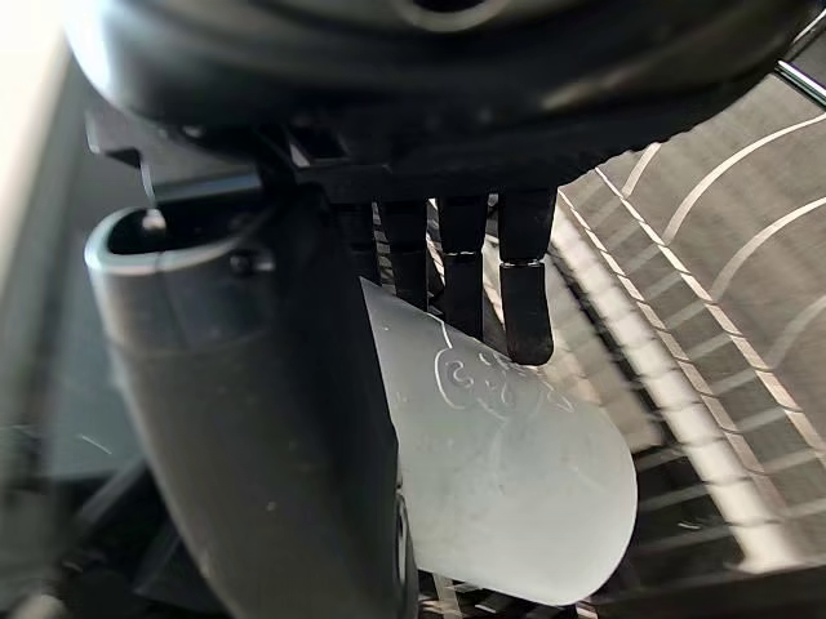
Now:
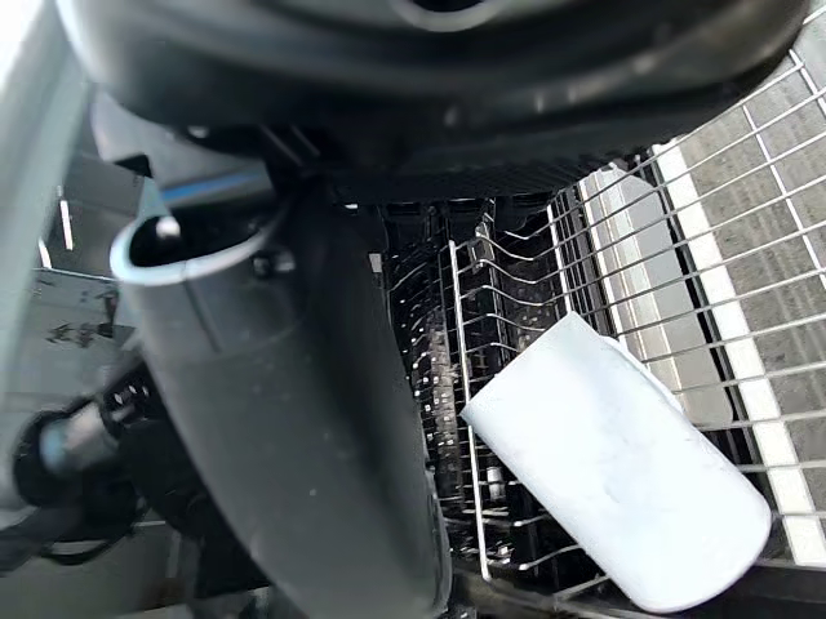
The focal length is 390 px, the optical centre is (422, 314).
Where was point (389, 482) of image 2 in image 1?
on the gripper
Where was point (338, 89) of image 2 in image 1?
on the gripper
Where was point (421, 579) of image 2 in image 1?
on the gripper
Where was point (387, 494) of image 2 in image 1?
on the gripper
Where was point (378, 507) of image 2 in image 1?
on the gripper
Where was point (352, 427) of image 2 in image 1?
on the gripper
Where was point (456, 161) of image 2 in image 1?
on the gripper
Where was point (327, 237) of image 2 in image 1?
on the gripper
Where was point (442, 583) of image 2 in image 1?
on the gripper
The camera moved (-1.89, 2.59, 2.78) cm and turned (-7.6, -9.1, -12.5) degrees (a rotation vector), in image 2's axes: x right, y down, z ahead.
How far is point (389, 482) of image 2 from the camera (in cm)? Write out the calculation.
In image 1: it moves with the camera, so can't triangulate
Estimated depth: about 6.5 cm
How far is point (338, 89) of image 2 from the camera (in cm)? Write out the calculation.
In image 1: it moves with the camera, so can't triangulate
Estimated depth: about 4.3 cm
